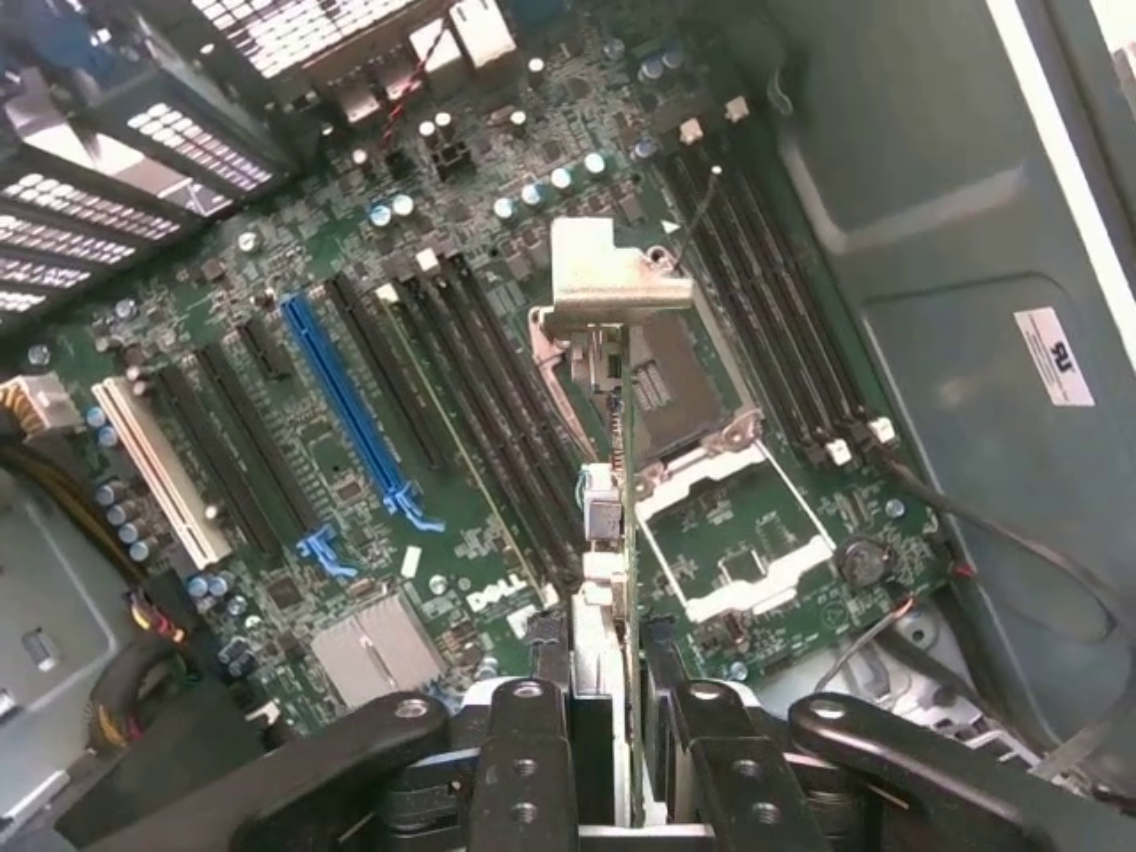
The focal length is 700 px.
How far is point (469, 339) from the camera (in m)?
0.29
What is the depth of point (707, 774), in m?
0.08
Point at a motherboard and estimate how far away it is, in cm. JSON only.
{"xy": [341, 430], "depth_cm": 29.8}
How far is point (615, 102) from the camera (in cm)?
28.6
